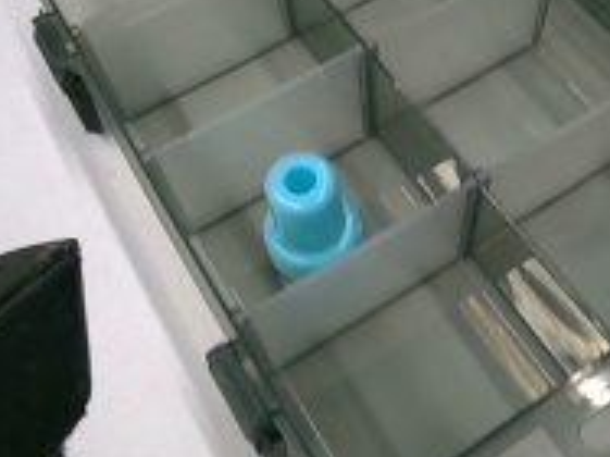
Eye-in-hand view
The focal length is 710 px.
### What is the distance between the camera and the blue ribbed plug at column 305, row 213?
The depth is 16.8 centimeters.

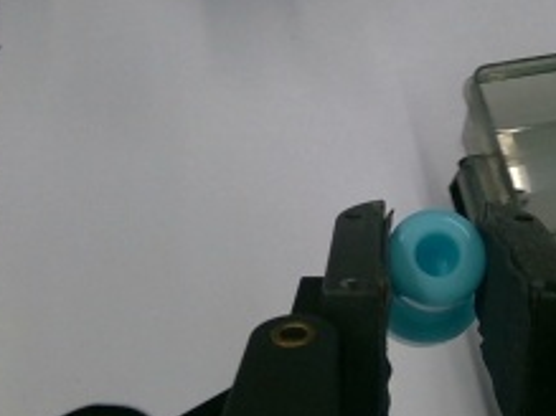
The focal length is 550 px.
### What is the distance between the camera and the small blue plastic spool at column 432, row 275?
The depth is 8.2 centimeters.

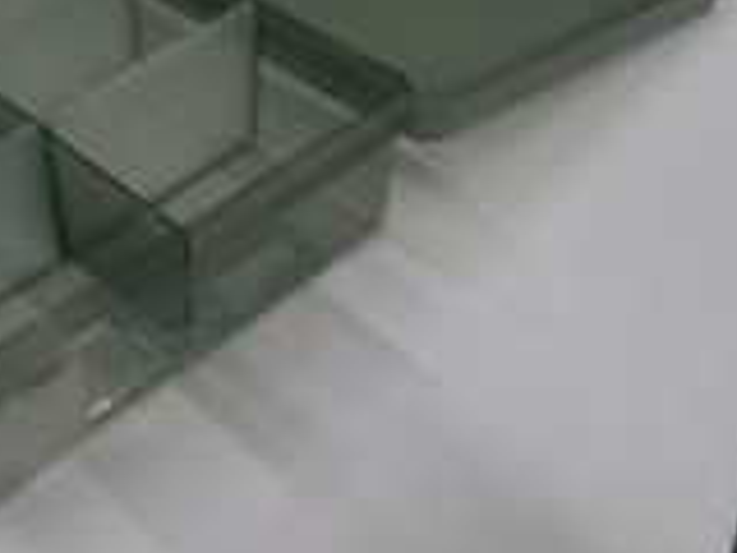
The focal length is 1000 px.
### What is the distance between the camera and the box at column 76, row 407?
The depth is 19.2 centimeters.

